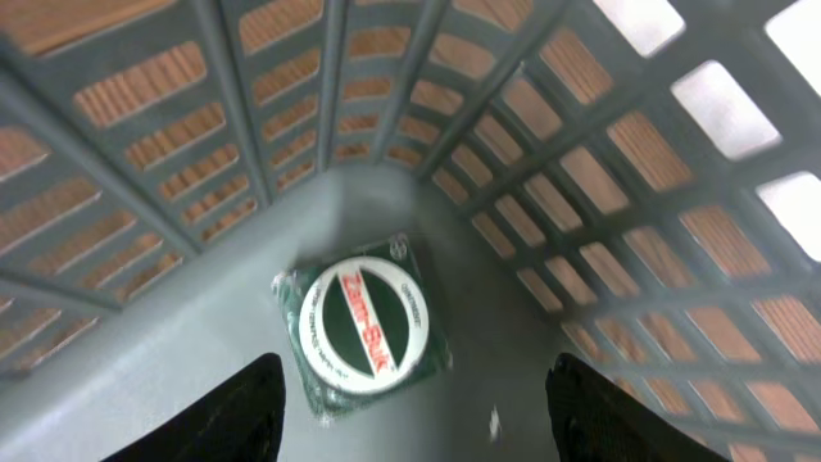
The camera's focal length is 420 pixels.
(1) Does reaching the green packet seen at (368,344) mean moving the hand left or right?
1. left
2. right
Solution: 1
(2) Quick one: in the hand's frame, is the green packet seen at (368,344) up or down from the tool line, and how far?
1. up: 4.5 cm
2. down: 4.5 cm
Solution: 2
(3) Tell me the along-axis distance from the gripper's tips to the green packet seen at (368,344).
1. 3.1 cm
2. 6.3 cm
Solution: 2
